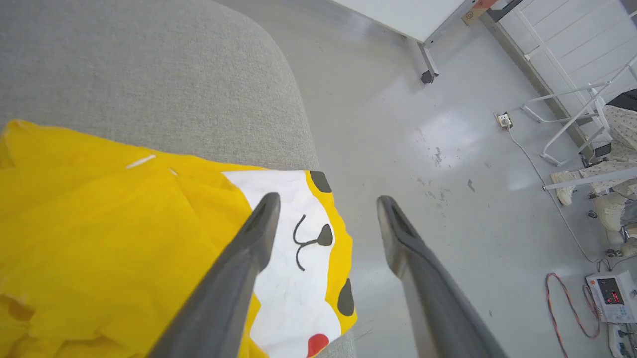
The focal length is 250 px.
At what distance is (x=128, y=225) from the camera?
0.12 metres

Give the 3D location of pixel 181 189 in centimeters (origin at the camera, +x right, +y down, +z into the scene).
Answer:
(-8.3, 0.7, 14.9)

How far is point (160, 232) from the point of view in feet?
0.40

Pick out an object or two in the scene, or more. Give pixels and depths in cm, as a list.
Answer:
- T-shirt [99,239]: 10.5 cm

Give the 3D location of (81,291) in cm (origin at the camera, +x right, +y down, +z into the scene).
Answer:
(-9.5, 4.6, 9.5)

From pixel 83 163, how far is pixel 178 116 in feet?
0.24

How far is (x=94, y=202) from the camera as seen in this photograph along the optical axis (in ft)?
0.37

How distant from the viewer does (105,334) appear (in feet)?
0.32

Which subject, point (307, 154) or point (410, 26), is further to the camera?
point (410, 26)

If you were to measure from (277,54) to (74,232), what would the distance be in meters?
0.28

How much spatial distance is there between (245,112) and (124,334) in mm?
183

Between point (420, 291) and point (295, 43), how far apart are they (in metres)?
1.07

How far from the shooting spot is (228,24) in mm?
281

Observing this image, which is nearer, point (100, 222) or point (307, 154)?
point (100, 222)

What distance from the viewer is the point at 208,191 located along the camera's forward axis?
0.517 feet

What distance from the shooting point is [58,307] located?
0.293ft

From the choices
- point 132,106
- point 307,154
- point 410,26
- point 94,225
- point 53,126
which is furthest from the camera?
point 410,26

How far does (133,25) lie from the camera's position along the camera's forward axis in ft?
0.67
